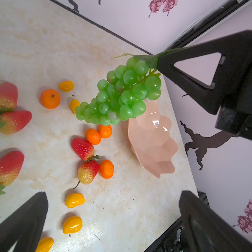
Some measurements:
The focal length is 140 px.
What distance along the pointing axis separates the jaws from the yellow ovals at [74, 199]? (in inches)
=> 4.9 inches.
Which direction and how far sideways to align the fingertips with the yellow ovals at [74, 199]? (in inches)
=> 2.9 inches left.
